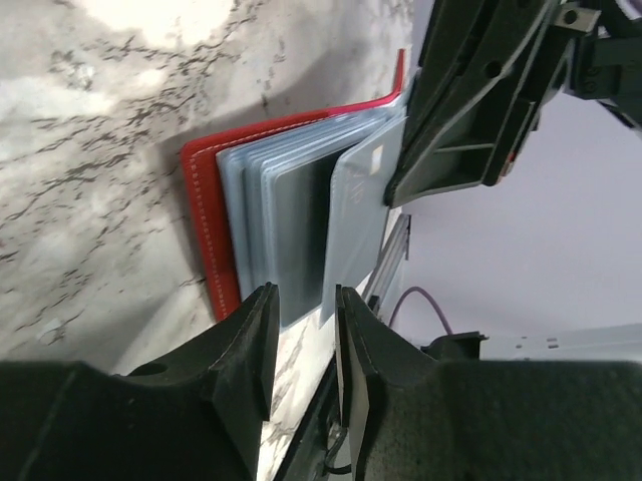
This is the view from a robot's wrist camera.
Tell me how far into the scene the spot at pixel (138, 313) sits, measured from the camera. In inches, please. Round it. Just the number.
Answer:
5
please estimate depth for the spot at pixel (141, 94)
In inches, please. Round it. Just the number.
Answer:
5
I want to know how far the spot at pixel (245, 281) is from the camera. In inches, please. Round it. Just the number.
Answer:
7
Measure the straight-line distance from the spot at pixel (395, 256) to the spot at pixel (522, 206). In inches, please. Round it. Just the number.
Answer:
8
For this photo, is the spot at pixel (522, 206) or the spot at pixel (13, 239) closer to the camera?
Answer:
spot at pixel (13, 239)
